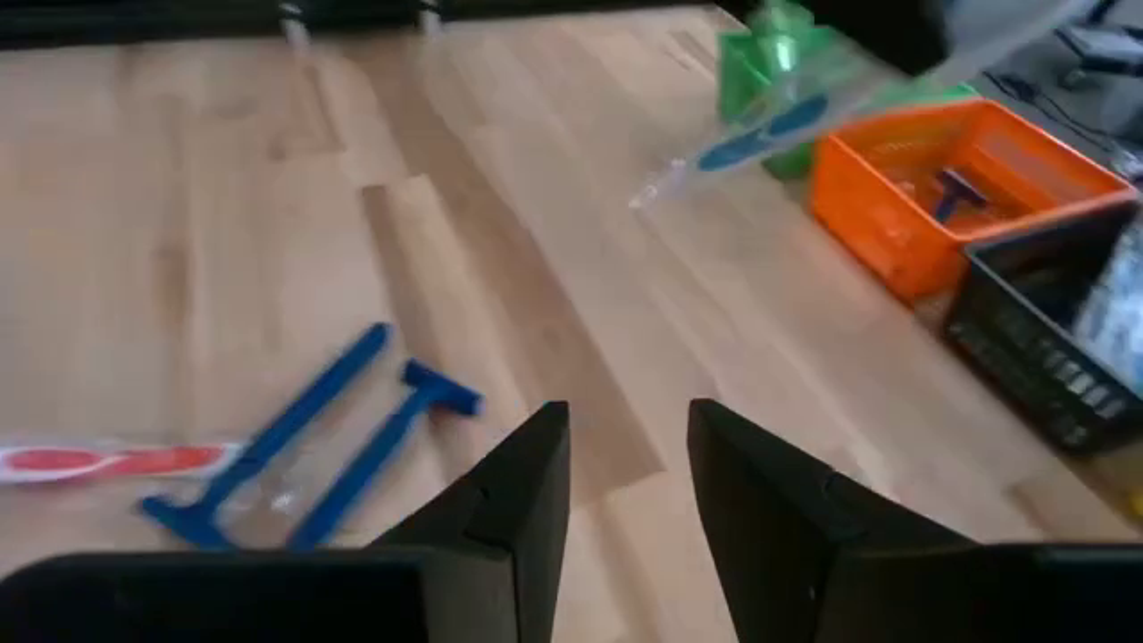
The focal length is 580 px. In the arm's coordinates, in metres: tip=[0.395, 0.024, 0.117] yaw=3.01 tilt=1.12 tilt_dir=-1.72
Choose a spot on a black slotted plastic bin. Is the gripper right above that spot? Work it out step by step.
Black slotted plastic bin: pixel (1033, 270)
Where the gripper would land: (596, 624)
Gap right in the picture: about 0.246 m
Gap up in the picture: about 0.182 m
Picture right, in the arm's axes = (cos(yaw), sin(yaw)) = (cos(3.01), sin(3.01)) = (-0.991, 0.131)
Picture up, in the arm's axes = (-sin(yaw), cos(yaw)) = (-0.131, -0.991)
Move = gap right * picture right + gap up * picture up = 0.246 * (-0.991, 0.131) + 0.182 * (-0.131, -0.991) = (-0.268, -0.148) m
Target = tip + move = (0.395, 0.024) + (-0.268, -0.148) = (0.127, -0.124) m
Length of the move = sqrt((-0.268)^2 + (-0.148)^2) = 0.306 m
Lined up (within 0.02 m)? 0.306 >= 0.02, so no
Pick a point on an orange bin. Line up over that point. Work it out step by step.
Orange bin: pixel (876, 181)
Where the gripper would land: (596, 624)
Gap right in the picture: about 0.151 m
Gap up in the picture: about 0.210 m
Picture right, in the arm's axes = (cos(yaw), sin(yaw)) = (cos(3.01), sin(3.01)) = (-0.991, 0.131)
Picture up, in the arm's axes = (-sin(yaw), cos(yaw)) = (-0.131, -0.991)
Move = gap right * picture right + gap up * picture up = 0.151 * (-0.991, 0.131) + 0.210 * (-0.131, -0.991) = (-0.177, -0.188) m
Target = tip + move = (0.395, 0.024) + (-0.177, -0.188) = (0.218, -0.164) m
Length of the move = sqrt((-0.177)^2 + (-0.188)^2) = 0.258 m
Lined up to begin with (within 0.02 m)? 0.258 >= 0.02, so no
